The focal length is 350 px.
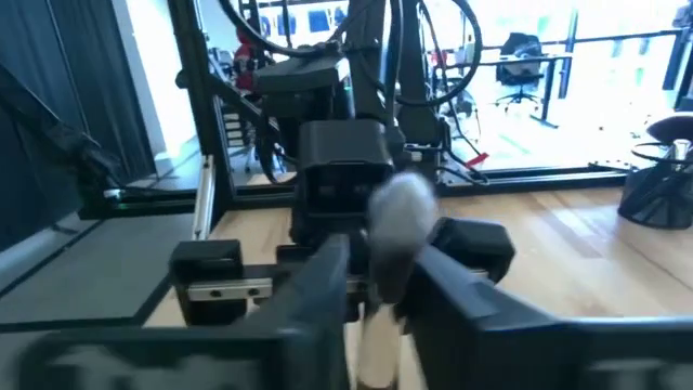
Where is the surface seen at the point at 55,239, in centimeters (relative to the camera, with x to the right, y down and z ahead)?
(-183.4, 29.6, 221.7)

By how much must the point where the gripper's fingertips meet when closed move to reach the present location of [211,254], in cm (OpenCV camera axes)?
(-7.8, 1.2, 6.9)

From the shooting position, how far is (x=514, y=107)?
13.950 feet

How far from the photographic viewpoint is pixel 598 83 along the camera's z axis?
4070 mm

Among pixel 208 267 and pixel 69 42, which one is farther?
pixel 69 42

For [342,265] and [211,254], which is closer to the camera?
[342,265]

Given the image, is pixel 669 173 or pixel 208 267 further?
pixel 669 173

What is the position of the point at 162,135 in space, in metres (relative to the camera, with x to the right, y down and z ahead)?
(-1.749, -0.554, 3.382)

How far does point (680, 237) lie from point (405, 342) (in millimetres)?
404

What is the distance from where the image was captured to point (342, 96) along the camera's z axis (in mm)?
232

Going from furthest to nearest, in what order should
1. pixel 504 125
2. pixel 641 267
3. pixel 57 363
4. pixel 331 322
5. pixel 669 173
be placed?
pixel 504 125 > pixel 669 173 > pixel 641 267 > pixel 331 322 > pixel 57 363

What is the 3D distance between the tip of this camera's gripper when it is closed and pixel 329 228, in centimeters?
9.7

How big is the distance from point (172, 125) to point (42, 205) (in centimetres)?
148.2

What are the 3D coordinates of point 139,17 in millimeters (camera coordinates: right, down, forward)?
(-1795, -1534, 3052)

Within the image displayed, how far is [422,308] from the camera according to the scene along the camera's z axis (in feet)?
0.271

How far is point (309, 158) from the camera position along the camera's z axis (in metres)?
0.176

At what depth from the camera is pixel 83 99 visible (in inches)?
102.33

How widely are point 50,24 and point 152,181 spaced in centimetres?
133.1

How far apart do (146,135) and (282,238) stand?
3229mm

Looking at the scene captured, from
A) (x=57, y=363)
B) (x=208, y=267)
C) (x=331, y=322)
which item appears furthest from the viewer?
(x=208, y=267)

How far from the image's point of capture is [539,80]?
4156 mm

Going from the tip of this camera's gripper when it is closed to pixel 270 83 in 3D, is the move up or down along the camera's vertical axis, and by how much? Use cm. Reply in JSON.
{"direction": "up", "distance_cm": 8.6}

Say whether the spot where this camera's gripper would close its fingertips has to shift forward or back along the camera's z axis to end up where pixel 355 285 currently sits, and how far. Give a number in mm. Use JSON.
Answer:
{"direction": "forward", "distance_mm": 86}

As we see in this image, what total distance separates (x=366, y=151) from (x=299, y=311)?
0.416 ft

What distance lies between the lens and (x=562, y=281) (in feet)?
1.285

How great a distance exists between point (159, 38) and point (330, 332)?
156.46 inches

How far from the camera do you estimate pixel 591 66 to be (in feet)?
13.231
